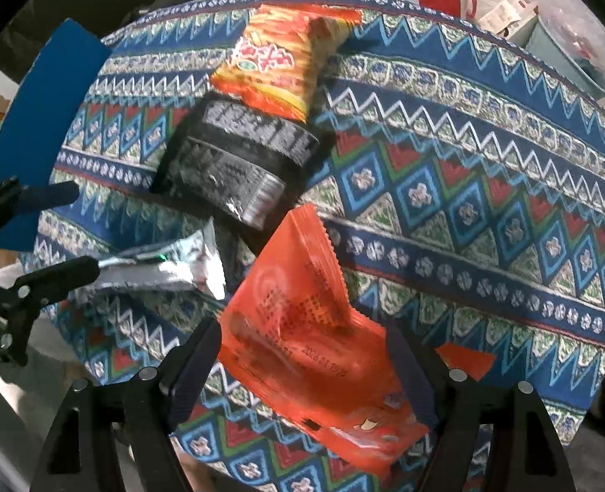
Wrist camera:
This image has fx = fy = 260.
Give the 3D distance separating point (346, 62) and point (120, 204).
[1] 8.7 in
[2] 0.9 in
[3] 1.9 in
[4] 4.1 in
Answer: [1]
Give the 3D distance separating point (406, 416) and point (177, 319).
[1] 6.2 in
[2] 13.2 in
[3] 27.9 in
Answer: [1]
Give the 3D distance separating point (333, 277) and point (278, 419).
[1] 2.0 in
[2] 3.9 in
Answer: [2]
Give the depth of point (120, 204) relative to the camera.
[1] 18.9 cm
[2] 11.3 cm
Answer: [1]
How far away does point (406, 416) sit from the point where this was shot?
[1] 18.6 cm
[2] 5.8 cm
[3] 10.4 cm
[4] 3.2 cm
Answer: [3]
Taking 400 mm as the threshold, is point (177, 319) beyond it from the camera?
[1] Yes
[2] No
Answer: [2]
